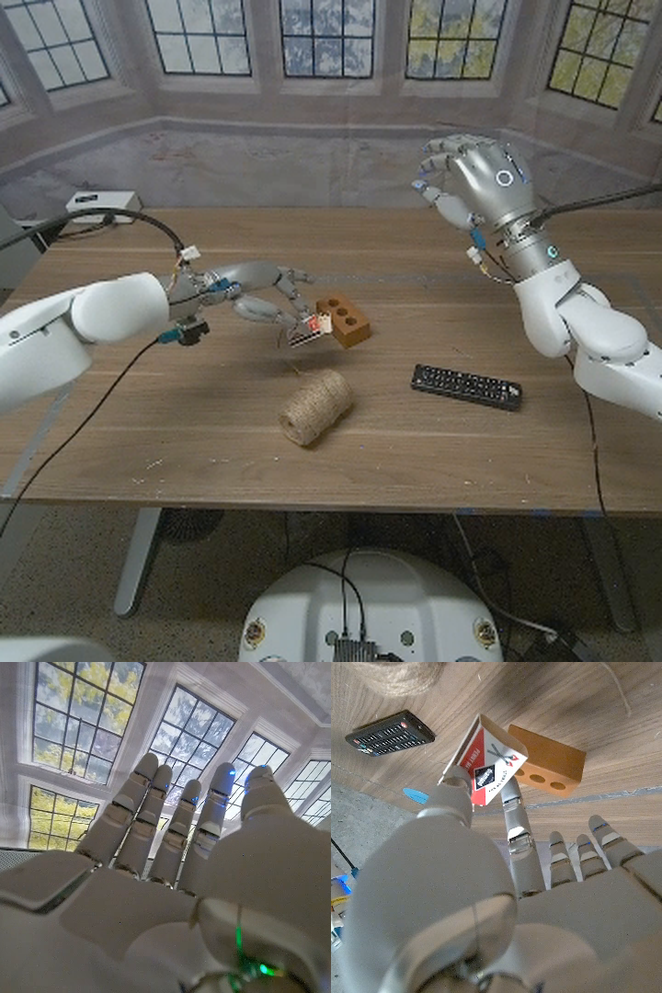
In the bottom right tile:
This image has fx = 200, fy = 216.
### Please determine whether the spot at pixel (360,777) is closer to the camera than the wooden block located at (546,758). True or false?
false

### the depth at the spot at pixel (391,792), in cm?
around 72.3 centimetres

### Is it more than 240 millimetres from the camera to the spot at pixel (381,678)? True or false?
false

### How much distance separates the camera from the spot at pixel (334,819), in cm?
around 83.5 centimetres

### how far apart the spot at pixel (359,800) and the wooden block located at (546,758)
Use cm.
around 85.2 centimetres

